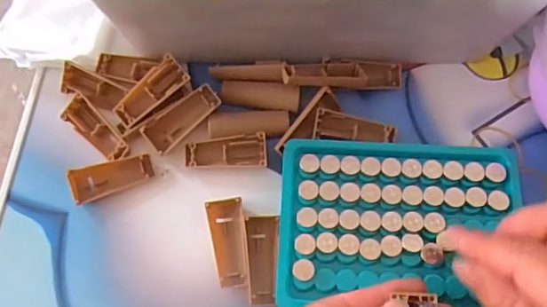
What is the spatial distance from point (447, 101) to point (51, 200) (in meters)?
0.25

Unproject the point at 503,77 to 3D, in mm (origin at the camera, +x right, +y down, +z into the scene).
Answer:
(148, -49, 325)

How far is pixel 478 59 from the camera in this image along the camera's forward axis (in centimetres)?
32.9

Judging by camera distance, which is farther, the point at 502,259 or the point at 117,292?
the point at 117,292

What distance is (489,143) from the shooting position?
1.024 feet

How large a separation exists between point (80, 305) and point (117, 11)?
165mm

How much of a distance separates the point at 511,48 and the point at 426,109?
74mm

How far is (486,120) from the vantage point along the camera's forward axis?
0.32 meters

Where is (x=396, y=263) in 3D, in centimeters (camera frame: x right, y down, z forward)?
(6.7, 5.9, 27.4)

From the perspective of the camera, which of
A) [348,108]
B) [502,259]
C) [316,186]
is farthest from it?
[348,108]

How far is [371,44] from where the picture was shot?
1.013 feet

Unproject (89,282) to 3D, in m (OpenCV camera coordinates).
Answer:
(-0.104, 0.073, 0.286)

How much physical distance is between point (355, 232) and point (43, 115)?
20.6 cm

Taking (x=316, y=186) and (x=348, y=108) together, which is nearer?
(x=316, y=186)

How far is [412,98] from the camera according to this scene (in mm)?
321

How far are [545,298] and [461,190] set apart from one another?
0.09 m

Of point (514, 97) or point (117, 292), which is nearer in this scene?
point (117, 292)

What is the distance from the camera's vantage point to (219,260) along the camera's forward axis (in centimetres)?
28.4

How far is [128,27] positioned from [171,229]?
12.0cm

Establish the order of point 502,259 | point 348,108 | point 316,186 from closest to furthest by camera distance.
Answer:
point 502,259 < point 316,186 < point 348,108

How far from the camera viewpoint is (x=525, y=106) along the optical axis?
0.31 meters

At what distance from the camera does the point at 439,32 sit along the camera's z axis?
0.29 m

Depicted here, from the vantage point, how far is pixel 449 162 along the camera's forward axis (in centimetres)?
28.5
